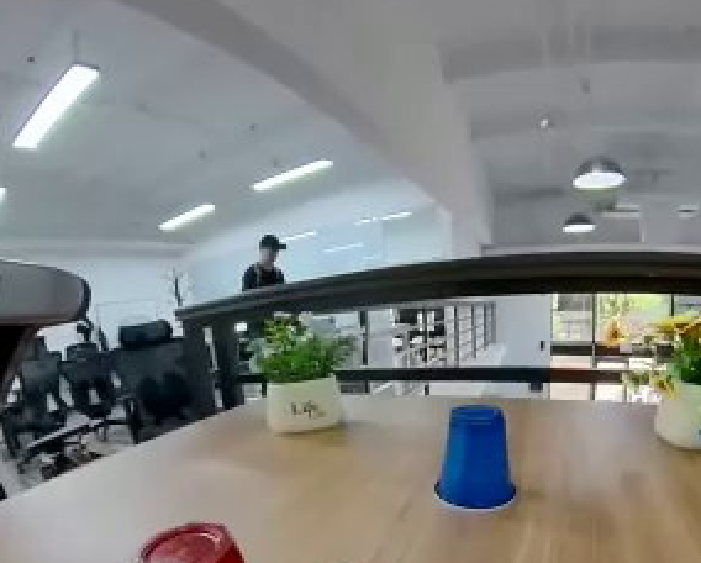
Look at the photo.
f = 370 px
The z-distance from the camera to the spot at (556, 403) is 54.2 centimeters.
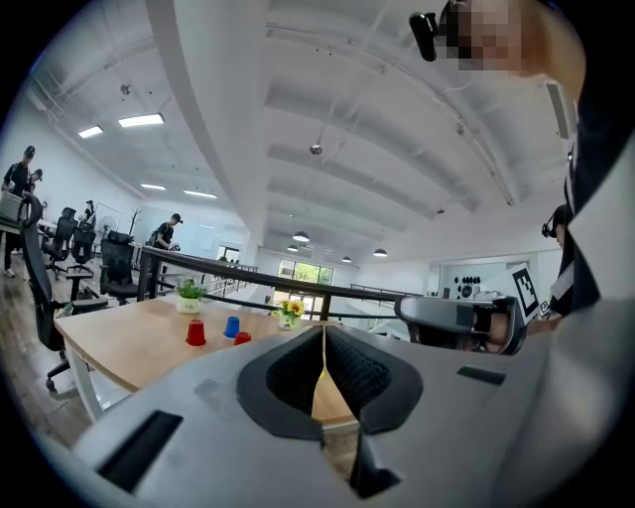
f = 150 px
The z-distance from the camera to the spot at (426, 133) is 183.9 centimeters.
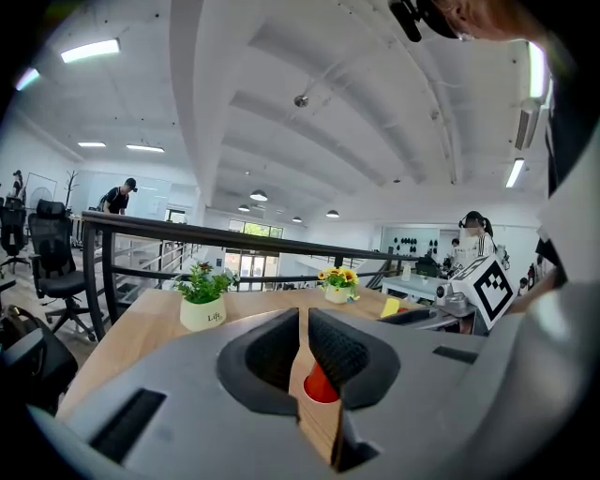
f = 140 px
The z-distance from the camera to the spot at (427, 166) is 302.2 centimeters.
